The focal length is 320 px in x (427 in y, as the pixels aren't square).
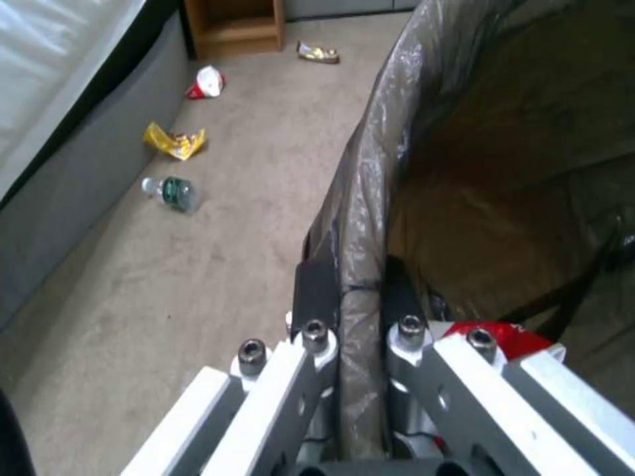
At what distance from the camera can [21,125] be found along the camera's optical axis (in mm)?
620

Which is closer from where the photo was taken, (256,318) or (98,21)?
(256,318)

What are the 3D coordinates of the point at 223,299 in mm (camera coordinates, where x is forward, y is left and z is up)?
(675, 194, -89)

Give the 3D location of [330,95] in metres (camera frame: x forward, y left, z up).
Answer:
(1.185, -0.049, 0.401)

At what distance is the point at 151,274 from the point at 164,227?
124 mm

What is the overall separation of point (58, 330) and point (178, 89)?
2.594 feet

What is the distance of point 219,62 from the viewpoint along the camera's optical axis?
142.0 centimetres

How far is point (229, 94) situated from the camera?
1.236 metres

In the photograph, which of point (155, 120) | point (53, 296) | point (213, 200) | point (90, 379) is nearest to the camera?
point (90, 379)

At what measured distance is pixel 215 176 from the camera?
3.094 ft

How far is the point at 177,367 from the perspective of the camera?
1.945 feet

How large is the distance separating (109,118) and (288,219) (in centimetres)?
51.7

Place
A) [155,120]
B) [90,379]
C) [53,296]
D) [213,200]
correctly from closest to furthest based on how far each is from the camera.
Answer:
[90,379] < [53,296] < [213,200] < [155,120]

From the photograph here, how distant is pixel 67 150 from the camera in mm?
751

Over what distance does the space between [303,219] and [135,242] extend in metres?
0.412

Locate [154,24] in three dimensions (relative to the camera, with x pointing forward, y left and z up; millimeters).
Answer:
(1101, 554, 557)

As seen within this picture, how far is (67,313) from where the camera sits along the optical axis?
0.675 meters

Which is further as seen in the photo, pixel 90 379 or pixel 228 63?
pixel 228 63

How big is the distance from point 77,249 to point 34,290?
107mm

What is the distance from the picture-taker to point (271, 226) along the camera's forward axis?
2.601 feet

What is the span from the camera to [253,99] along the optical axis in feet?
3.961

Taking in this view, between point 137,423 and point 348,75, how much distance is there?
111.7cm

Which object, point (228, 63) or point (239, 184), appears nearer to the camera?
point (239, 184)
